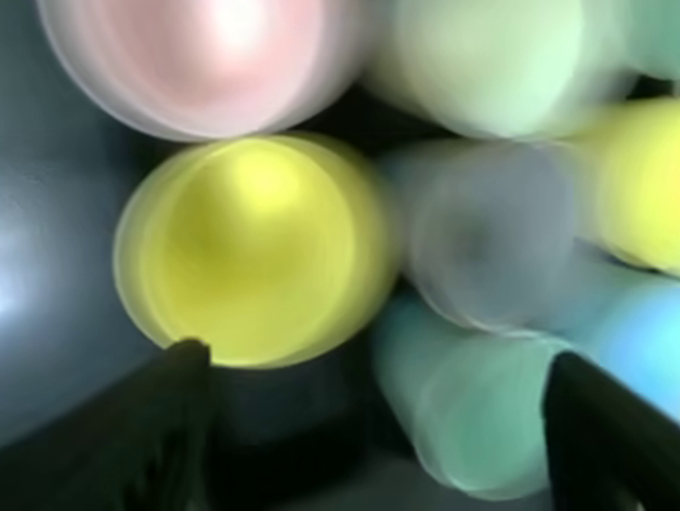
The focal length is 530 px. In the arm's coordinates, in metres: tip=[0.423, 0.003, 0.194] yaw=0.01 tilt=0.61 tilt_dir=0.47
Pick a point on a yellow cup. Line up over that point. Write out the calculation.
Yellow cup: pixel (257, 250)
Going straight down, the gripper lands at: (222, 274)
Error right in the picture ≈ 0.011 m
Error up in the picture ≈ 0.007 m
Picture right, in the arm's axes = (cos(yaw), sin(yaw)) = (cos(0.01), sin(0.01)) = (1.000, 0.010)
Picture up, in the arm's axes = (-sin(yaw), cos(yaw)) = (-0.010, 1.000)
Move = error right × picture right + error up × picture up = 0.011 × (1.000, 0.010) + 0.007 × (-0.010, 1.000) = (0.011, 0.007) m
New position = tip + move = (0.423, 0.003) + (0.011, 0.007) = (0.434, 0.010) m
Distance to move = √(0.011² + 0.007²) = 0.013 m
Lined up before the move (within 0.02 m)? 0.013 < 0.02, so yes
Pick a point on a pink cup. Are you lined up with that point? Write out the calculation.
Pink cup: pixel (202, 22)
Going straight down, the gripper lands at: (222, 274)
Error right in the picture ≈ -0.003 m
Error up in the picture ≈ 0.078 m
Picture right, in the arm's axes = (cos(yaw), sin(yaw)) = (cos(0.01), sin(0.01)) = (1.000, 0.010)
Picture up, in the arm's axes = (-sin(yaw), cos(yaw)) = (-0.010, 1.000)
Move = error right × picture right + error up × picture up = -0.003 × (1.000, 0.010) + 0.078 × (-0.010, 1.000) = (-0.004, 0.078) m
New position = tip + move = (0.423, 0.003) + (-0.004, 0.078) = (0.419, 0.081) m
Distance to move = √((-0.004)² + 0.078²) = 0.078 m
Lined up (within 0.02 m)? 0.078 ≥ 0.02, so no
